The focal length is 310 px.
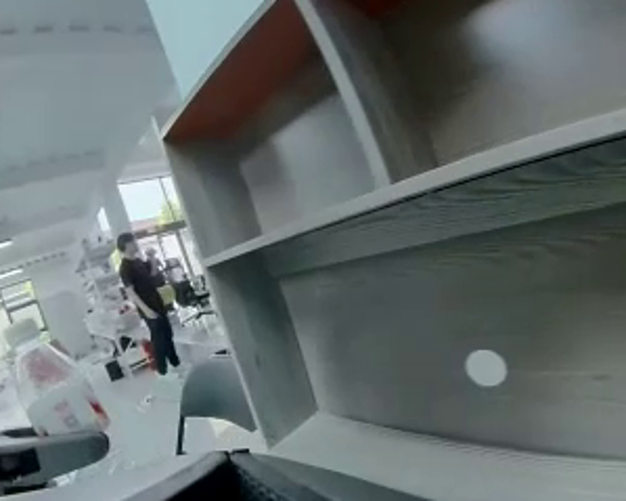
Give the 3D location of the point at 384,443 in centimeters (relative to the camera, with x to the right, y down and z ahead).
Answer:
(11.9, 28.4, 43.3)

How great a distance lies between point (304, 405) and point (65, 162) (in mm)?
3858

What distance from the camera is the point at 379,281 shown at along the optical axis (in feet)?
1.415

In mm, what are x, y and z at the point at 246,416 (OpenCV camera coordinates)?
(-153, 408, 699)

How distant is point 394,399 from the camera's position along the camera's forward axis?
0.455m

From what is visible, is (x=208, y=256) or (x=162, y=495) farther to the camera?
(x=208, y=256)

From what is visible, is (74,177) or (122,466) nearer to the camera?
(122,466)

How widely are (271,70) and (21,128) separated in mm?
3086

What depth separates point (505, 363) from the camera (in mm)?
346

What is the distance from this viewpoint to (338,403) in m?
0.530

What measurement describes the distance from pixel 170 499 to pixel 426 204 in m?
0.349

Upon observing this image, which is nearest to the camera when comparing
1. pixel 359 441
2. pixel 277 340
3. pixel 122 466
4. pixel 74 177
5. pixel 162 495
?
pixel 162 495

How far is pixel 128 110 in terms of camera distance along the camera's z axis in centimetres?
271.5

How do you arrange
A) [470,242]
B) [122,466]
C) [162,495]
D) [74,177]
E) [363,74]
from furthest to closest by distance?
[74,177]
[122,466]
[470,242]
[363,74]
[162,495]

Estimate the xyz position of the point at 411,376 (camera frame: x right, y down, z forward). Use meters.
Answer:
(0.145, 0.173, 0.431)

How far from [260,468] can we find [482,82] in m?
0.369

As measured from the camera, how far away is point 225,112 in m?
0.447

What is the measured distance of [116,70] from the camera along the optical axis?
2.066 meters

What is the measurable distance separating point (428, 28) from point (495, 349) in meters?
0.356

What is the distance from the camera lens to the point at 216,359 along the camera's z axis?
839mm

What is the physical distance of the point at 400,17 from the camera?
32.4 centimetres

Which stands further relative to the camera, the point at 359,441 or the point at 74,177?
the point at 74,177

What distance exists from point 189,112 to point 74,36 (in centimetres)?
217.1
